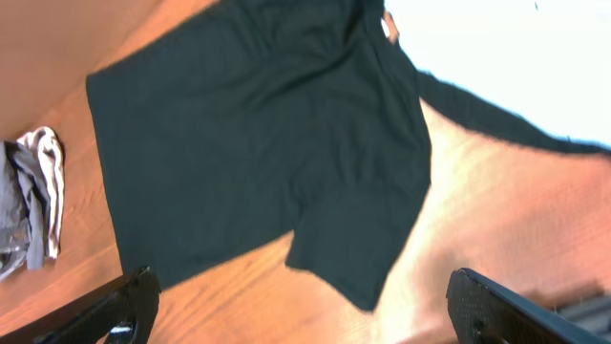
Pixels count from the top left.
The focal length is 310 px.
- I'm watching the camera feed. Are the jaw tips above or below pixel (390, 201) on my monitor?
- below
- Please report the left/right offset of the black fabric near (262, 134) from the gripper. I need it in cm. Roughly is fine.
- left by 7 cm
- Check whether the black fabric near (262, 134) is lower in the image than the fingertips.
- no
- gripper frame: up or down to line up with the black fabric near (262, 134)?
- down
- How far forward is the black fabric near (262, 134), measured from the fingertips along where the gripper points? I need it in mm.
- ~410 mm
